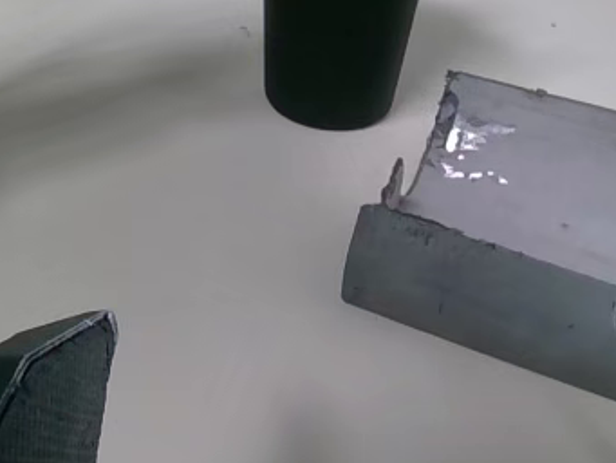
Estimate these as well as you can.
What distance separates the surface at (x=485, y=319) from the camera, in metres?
Looks like 0.213 metres.
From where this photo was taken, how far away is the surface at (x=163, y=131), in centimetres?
30.1 centimetres, roughly.
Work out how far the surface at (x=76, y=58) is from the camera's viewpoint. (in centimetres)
33.8 centimetres.
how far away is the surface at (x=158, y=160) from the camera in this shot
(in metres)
Approximately 0.284 metres.
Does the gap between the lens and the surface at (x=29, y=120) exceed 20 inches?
No.
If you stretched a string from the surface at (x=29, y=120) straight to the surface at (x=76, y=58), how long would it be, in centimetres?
Estimated: 5.5 centimetres.
